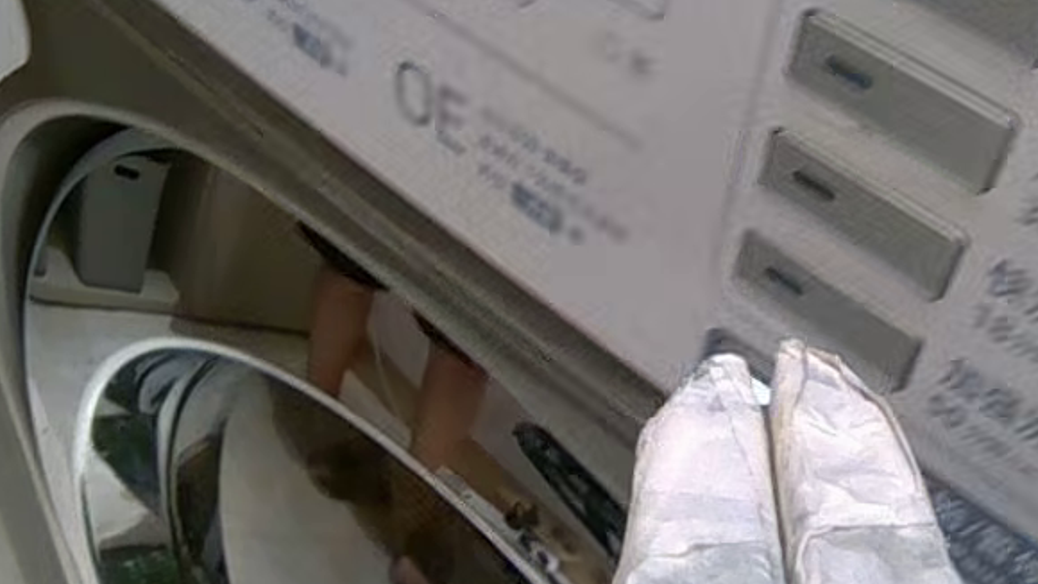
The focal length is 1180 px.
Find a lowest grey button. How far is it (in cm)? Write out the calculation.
Location: (906, 97)
Edge pixels: (794, 42), (1003, 157)
Size in pixels = √((1003 - 794)² + (157 - 42)²) = 239 px
Real size ≈ 2.9 cm
Distance from the camera = focal length · real size / size in pixels = 1180 · 2.9 / 239 = 14.3 cm
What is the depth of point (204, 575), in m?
0.621
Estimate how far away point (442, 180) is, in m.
0.204
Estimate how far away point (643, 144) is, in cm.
16.8
